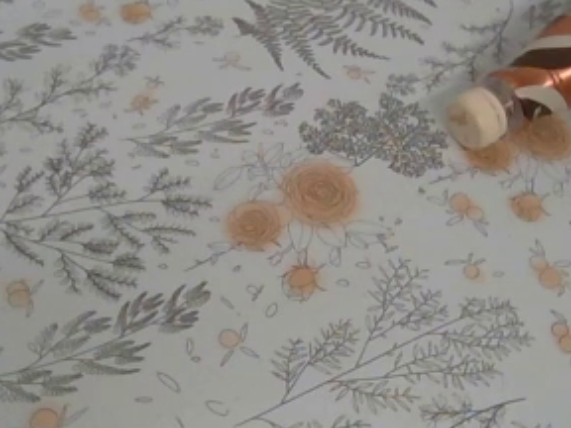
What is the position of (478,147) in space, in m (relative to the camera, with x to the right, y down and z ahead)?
(0.108, -0.037, 0.443)

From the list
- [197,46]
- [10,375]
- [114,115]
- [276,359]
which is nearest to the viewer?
[10,375]

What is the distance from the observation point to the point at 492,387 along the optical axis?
14.83 inches

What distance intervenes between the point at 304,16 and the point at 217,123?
0.347ft

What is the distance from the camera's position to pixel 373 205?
0.422 metres

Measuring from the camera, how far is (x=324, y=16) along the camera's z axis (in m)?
0.494

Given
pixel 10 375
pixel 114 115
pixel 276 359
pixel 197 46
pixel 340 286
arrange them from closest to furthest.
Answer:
pixel 10 375 < pixel 276 359 < pixel 340 286 < pixel 114 115 < pixel 197 46

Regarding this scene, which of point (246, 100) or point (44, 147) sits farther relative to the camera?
point (246, 100)

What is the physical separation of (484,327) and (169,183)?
0.578 ft

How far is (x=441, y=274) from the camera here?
40.6 centimetres

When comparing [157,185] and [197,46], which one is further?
[197,46]

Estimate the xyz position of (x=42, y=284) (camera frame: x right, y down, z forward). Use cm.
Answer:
(-11.5, 3.3, 36.5)

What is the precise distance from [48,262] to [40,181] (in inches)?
1.88

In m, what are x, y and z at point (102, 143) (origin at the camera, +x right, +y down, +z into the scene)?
(-0.098, -0.038, 0.414)

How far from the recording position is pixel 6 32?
1.457 ft

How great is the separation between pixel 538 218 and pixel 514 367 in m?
0.093

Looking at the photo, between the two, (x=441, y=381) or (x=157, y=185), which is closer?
(x=441, y=381)

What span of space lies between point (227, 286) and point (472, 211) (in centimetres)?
14.5

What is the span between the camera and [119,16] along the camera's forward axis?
18.32 inches

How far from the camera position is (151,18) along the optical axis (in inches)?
18.45

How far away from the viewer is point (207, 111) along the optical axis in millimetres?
438

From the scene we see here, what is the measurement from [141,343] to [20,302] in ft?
0.197

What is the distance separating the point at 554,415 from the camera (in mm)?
375
